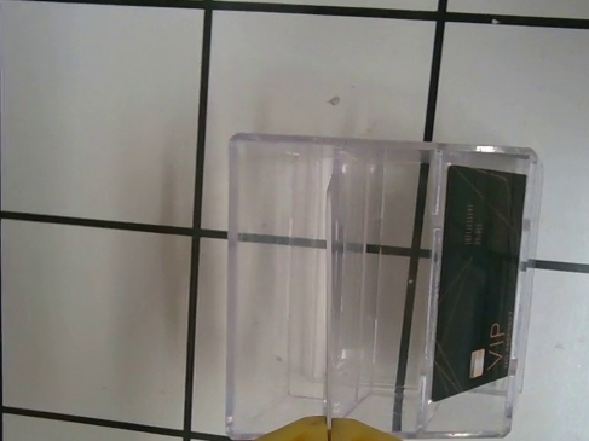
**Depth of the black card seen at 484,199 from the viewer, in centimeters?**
around 16.9 centimeters

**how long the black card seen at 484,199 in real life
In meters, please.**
around 0.083 meters

